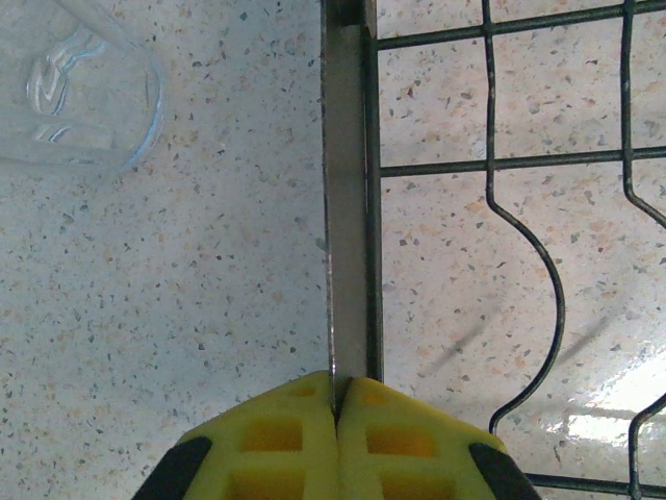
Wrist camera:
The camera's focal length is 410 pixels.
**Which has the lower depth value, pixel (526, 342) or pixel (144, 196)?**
pixel (526, 342)

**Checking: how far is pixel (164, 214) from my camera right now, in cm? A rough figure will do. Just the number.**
16

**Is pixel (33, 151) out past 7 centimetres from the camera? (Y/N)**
Y

